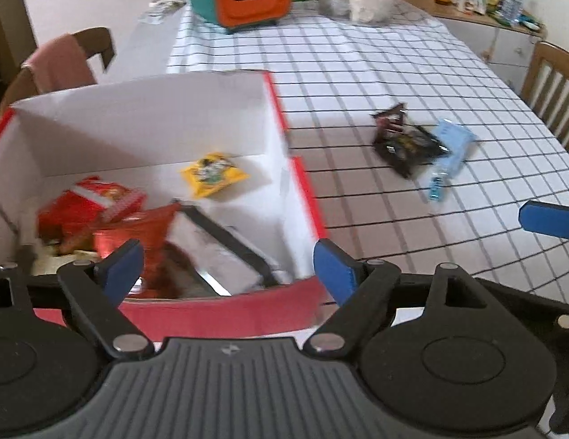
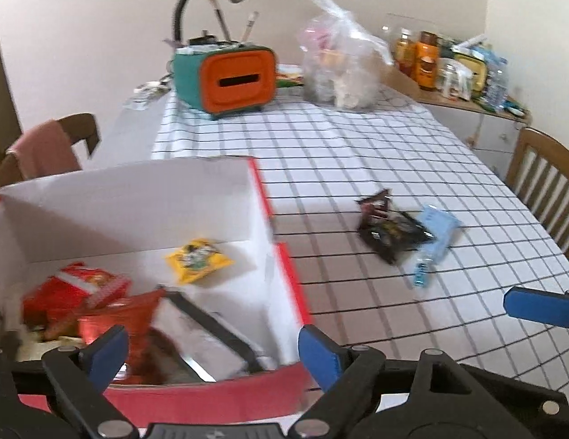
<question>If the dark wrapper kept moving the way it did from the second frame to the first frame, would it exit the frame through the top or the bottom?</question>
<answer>the top</answer>
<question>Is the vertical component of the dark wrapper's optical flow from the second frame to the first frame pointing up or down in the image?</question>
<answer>up</answer>
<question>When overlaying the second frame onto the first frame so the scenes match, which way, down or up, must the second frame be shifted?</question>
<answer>up</answer>
